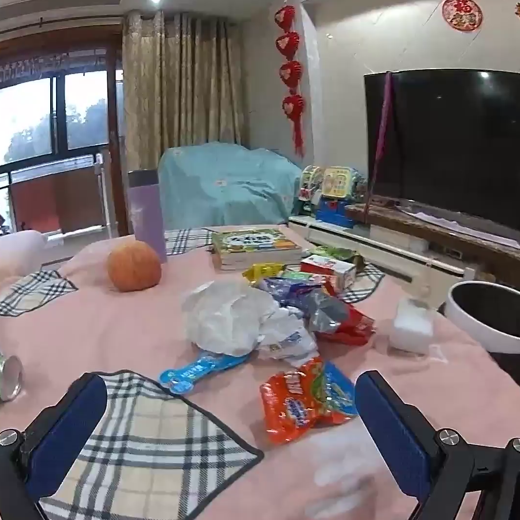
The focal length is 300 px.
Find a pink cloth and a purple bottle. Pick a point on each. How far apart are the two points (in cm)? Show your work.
Pink cloth: at (320, 509), depth ≈ 14.9 cm
Purple bottle: at (144, 182), depth ≈ 54.4 cm
Offset across the image ≈ 41.4 cm
Depth offset = 54.4 - 14.9 = 39.5 cm
Total distance = sqrt(offset across the image^2 + depth offset^2) = sqrt(41.4^2 + 39.5^2) = 57.2 cm
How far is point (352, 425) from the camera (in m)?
0.214
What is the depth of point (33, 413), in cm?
22.7
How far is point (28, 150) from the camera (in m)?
2.955
